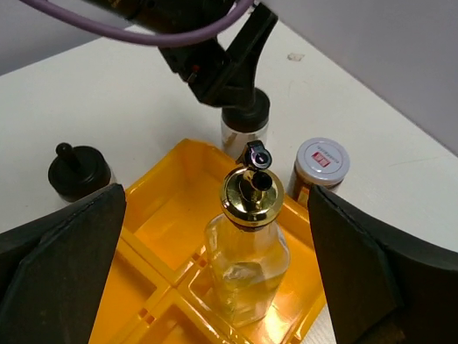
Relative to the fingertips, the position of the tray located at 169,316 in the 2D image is lower.
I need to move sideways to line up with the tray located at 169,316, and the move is 55 mm to the left.
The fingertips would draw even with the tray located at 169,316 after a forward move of 8 mm.
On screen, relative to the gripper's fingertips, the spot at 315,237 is lower.
